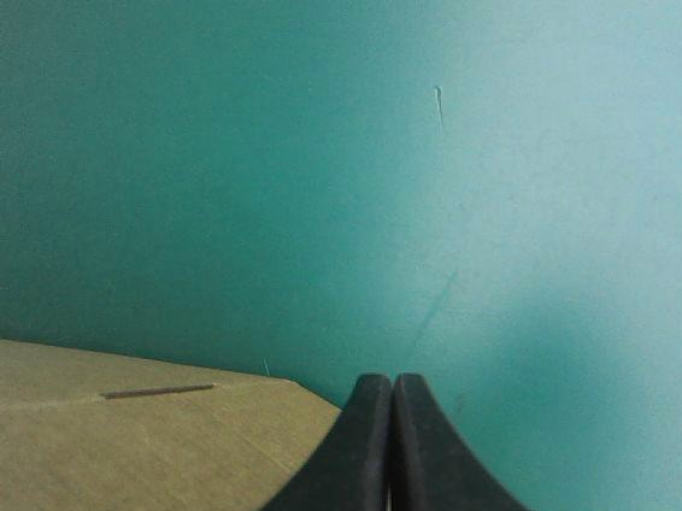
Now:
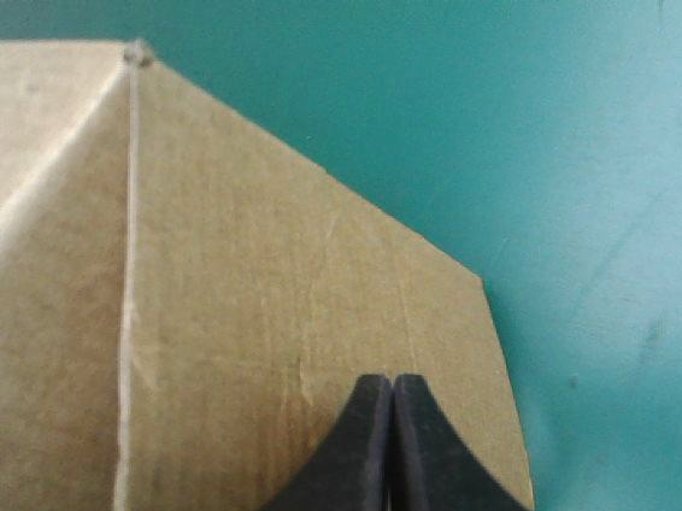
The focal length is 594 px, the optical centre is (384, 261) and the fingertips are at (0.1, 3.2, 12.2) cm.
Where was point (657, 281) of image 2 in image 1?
[459, 357]
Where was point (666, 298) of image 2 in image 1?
[469, 372]
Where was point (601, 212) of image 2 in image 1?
[405, 295]
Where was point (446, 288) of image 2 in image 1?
[274, 406]
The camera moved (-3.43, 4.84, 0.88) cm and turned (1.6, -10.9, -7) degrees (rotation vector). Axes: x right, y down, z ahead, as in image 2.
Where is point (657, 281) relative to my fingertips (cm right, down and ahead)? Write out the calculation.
In image 1: (459, 357)
Lens distortion: small
Corrected for the turn = (459, 357) rotated by (-1.6, 10.9, 7) degrees = (564, 394)
Parallax in y = 394 - 281 = 113 px
Pixels from centre = 394 - 261 = 133 px
Depth = (focal length * move down - pixels from centre * move ahead) / parallax = (594 * 4.84 - 133 * 0.88) / 113 = (2874.96 - 117.04) / 113 = 2757.92 / 113 = 24.4 cm
Right of the camera = (x - centre x) * depth / focal length = (657 - 384) * 24.4 / 594 = 11.2 cm
Down from the camera = (y - centre y) * depth / focal length = (281 - 261) * 24.4 / 594 = 0.8 cm
From the fingertips = (right, down, depth) - fingertips = (11.2, 0.8, 24.4) - (0.1, 3.2, 12.2) = (11.1, -2.4, 12.2) cm
Between the fingers? no
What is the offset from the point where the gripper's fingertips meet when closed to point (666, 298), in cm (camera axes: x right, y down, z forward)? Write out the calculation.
In image 1: (469, 372)
Lens distortion: small
Corrected for the turn = (469, 372) rotated by (-1.6, 10.9, 7) degrees = (573, 412)
Parallax in y = 412 - 298 = 114 px
Pixels from centre = 412 - 261 = 151 px
Depth = (focal length * move down - pixels from centre * move ahead) / parallax = (594 * 4.84 - 151 * 0.88) / 114 = (2874.96 - 132.88) / 114 = 2742.08 / 114 = 24.1 cm
Right of the camera = (x - centre x) * depth / focal length = (666 - 384) * 24.1 / 594 = 11.4 cm
Down from the camera = (y - centre y) * depth / focal length = (298 - 261) * 24.1 / 594 = 1.5 cm
From the fingertips = (right, down, depth) - fingertips = (11.4, 1.5, 24.1) - (0.1, 3.2, 12.2) = (11.3, -1.7, 11.9) cm
Between the fingers? no
